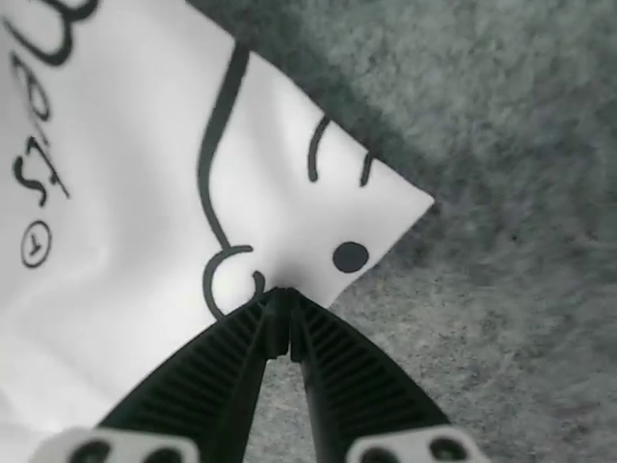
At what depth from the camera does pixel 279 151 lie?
0.358 ft

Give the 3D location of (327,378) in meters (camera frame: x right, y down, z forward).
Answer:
(0.002, 0.032, 0.094)

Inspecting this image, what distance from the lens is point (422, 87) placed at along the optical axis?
108 millimetres

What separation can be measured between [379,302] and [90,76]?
0.10m

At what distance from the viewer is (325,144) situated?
0.355 ft

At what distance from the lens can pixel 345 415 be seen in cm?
8.4

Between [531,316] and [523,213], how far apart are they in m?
0.04

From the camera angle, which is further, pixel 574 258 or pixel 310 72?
pixel 574 258

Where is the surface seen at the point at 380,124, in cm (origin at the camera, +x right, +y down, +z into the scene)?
(1.6, -2.8, 11.3)

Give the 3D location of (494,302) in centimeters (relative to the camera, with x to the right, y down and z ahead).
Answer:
(5.7, 2.3, 14.0)

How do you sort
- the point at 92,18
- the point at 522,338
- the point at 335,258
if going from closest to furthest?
the point at 92,18
the point at 335,258
the point at 522,338

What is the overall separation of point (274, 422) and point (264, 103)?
0.424 ft

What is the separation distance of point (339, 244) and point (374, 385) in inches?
1.61

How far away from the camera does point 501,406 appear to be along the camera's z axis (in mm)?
164

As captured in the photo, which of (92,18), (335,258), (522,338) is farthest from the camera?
(522,338)

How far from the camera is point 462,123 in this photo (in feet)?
0.37

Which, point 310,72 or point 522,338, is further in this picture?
point 522,338

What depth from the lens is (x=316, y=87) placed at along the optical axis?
4.30 inches

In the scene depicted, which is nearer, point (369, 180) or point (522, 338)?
point (369, 180)

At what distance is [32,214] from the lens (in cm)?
12.3

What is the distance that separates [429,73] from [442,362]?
0.10 m

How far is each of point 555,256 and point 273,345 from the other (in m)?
0.09

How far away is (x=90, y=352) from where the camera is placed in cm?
14.7
